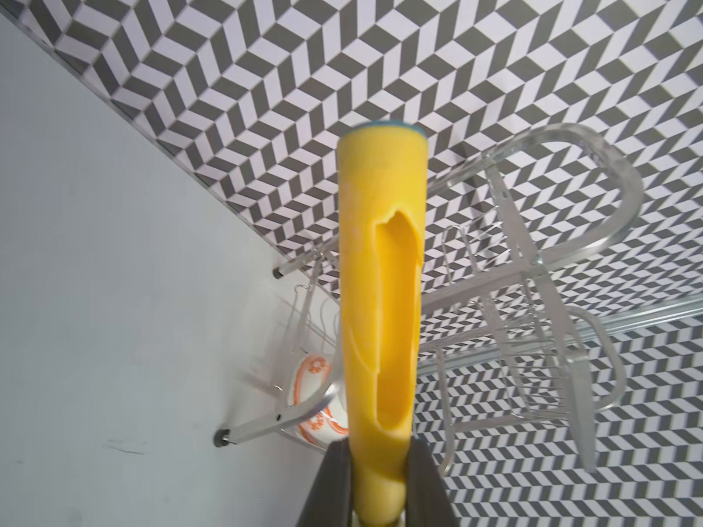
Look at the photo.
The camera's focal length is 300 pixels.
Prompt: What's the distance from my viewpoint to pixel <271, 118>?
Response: Looks like 358 mm.

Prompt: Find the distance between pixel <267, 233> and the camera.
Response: It's about 485 mm away.

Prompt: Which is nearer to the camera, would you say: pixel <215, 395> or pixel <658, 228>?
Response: I'd say pixel <215, 395>.

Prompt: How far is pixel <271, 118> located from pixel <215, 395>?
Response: 310 mm

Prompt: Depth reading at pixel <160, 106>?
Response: The camera is 343 mm from pixel <160, 106>.

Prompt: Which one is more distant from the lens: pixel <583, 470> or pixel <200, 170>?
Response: Pixel <583, 470> sits farther back.

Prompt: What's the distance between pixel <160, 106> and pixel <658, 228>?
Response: About 704 mm, straight-line.

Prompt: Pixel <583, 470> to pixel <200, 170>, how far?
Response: 848 mm or so.

